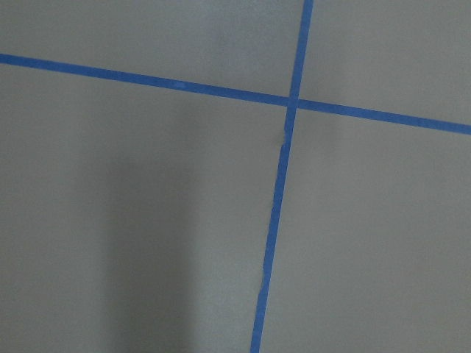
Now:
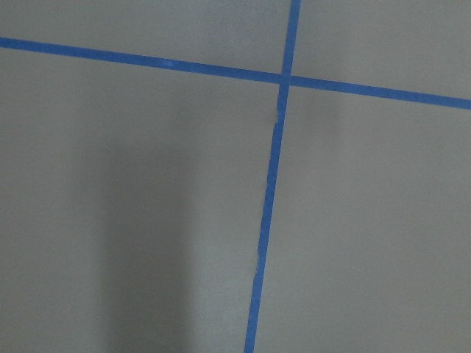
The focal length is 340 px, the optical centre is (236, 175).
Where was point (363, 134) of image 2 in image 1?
[367, 157]
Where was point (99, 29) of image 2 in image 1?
[115, 50]
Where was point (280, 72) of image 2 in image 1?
[287, 95]
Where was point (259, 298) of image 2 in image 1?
[263, 315]
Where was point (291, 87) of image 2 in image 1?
[298, 109]
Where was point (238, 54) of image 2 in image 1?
[248, 77]
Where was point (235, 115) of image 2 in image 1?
[244, 135]
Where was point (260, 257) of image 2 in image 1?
[265, 273]
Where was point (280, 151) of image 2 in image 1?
[286, 171]
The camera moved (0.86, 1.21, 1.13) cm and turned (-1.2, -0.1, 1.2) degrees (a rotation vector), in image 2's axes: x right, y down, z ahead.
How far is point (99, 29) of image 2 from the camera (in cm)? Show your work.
In image 1: (115, 50)
Lens distortion: small
With the camera's turn undone = (115, 50) rotated by (1.2, 0.1, -1.2) degrees = (112, 45)
Shift in y = 45 - 29 = 16 px
Pixels from centre = 45 - 175 = -130 px
Depth = (focal length * move down - pixels from centre * move ahead) / shift = (340 * 1.21 - (-130) * 1.13) / 16 = (411.4 - (-146.9)) / 16 = 558.3 / 16 = 34.9 cm
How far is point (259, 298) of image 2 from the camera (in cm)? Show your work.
In image 1: (263, 315)
Lens distortion: small
With the camera's turn undone = (263, 315) rotated by (1.2, 0.1, -1.2) degrees = (266, 306)
Shift in y = 306 - 298 = 8 px, too small to triangulate
Estimated depth ~ 35.9 cm
